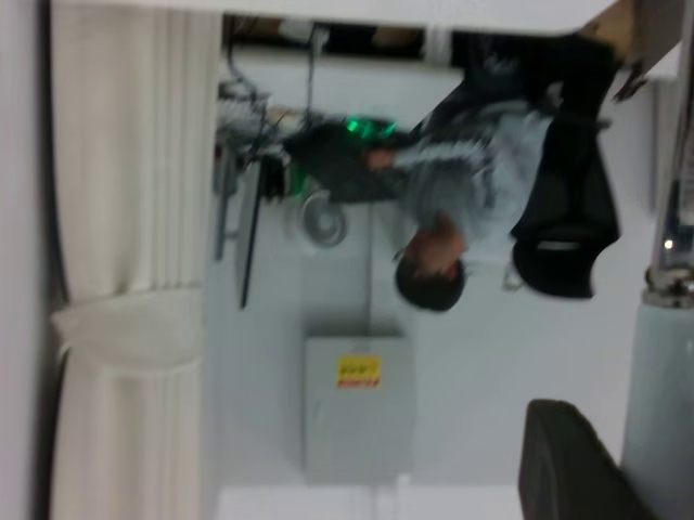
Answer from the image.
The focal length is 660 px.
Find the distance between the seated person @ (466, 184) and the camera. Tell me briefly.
Roughly 2.20 m from the viewpoint.
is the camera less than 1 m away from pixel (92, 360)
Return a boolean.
True
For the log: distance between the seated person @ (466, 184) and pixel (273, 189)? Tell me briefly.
It comes to 0.70 m.
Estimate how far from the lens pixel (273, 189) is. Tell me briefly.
It's 2.42 m away.
